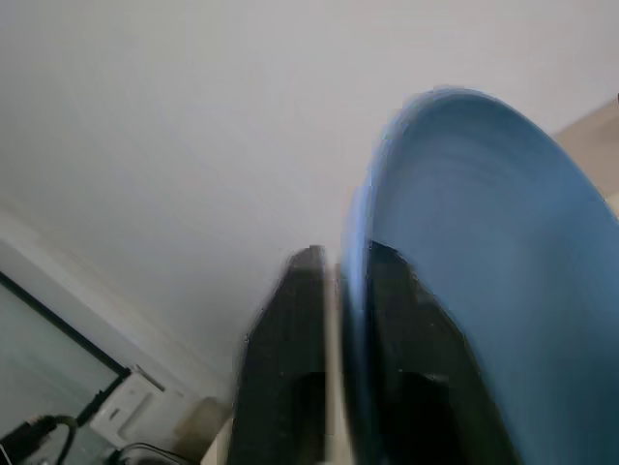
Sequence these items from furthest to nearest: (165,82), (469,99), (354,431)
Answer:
(165,82)
(469,99)
(354,431)

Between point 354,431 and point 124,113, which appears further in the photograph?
point 124,113

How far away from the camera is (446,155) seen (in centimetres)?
14.5

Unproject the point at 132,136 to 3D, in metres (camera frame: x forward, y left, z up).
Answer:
(0.890, 0.408, 0.228)

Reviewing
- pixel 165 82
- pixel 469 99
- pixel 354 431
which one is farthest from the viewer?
pixel 165 82

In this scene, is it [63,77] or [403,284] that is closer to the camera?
[403,284]

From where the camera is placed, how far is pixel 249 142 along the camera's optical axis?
0.79 meters

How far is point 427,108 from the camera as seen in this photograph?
0.437ft

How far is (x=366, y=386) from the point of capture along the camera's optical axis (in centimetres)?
6.7

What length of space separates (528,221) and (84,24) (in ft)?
2.99

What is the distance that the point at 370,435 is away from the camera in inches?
2.58

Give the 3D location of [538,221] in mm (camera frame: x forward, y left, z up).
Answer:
(171, -105, 5)

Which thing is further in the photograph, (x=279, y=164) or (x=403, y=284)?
(x=279, y=164)

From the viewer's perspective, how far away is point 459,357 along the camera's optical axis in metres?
0.06

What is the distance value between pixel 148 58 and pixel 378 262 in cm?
84.0

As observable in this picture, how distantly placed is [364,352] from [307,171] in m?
0.73

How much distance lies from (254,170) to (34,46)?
0.57 meters

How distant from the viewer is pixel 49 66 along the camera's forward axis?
0.85 meters

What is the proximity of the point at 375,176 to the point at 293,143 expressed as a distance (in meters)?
0.68

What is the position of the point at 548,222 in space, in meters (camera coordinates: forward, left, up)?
(0.172, -0.111, 0.005)

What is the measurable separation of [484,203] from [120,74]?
85.7 cm

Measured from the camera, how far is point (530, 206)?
17.0 cm

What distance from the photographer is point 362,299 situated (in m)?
0.07
